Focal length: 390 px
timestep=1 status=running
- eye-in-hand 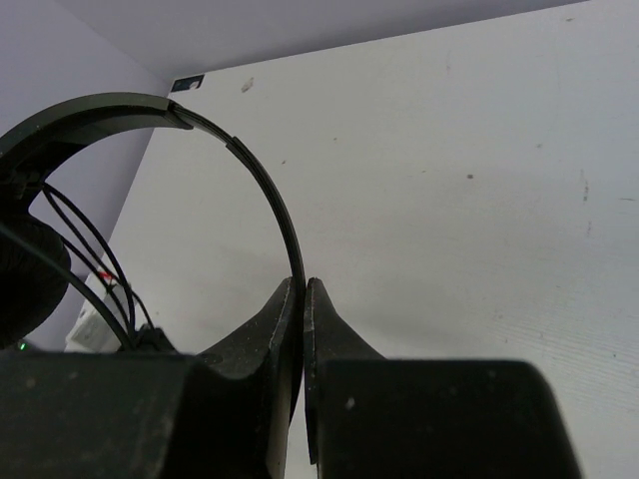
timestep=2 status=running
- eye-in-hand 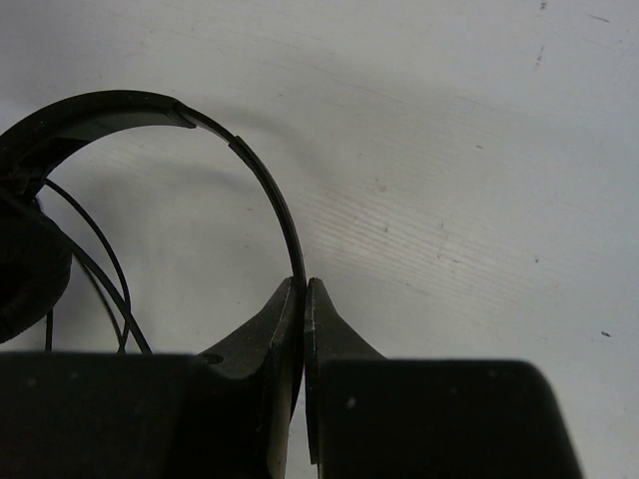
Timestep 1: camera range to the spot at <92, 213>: 821 mm.
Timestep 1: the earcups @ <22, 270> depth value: 152 mm.
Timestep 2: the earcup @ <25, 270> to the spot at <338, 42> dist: 193 mm.
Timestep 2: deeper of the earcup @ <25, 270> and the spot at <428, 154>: The spot at <428, 154>.
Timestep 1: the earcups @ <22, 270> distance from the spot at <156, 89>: 870 mm.
